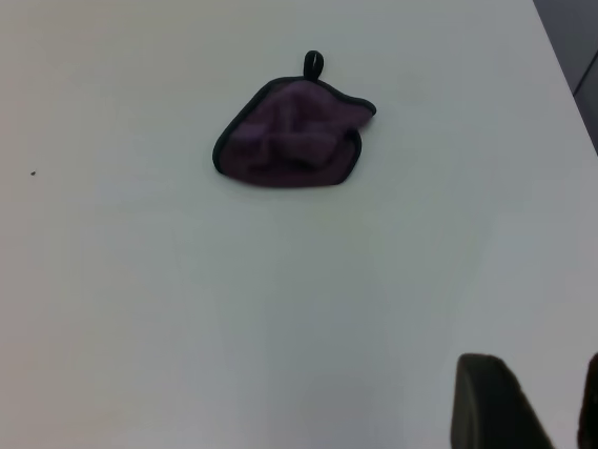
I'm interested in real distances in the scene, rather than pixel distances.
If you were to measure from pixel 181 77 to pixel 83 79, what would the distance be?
3.85 inches

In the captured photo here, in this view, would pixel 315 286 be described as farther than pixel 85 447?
Yes

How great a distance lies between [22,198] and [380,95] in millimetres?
356

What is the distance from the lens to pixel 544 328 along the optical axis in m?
0.520

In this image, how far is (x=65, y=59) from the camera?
66.3 centimetres

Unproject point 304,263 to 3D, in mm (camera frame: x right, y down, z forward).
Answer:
(4, 33, 544)

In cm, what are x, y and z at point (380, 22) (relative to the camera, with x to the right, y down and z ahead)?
(9.0, -22.3, 70.9)

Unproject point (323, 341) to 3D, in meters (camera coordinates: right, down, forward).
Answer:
(0.019, 0.093, 0.508)

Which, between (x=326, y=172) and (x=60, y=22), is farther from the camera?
(x=60, y=22)

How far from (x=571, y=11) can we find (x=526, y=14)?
0.191 meters

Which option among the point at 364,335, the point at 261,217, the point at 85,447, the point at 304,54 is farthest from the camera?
the point at 304,54

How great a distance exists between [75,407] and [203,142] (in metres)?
0.264

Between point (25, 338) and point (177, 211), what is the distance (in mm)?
160

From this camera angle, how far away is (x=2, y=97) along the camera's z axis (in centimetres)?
63.2

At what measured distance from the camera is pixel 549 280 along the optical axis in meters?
0.544

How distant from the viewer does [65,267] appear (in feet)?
1.755

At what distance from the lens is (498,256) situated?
555 mm

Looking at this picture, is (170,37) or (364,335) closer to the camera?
(364,335)

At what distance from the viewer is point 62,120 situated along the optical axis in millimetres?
619

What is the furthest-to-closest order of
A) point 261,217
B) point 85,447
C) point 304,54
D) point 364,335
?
point 304,54
point 261,217
point 364,335
point 85,447

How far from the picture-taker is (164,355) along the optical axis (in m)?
0.497

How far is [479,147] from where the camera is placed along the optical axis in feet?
2.031

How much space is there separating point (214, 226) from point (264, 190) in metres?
0.058
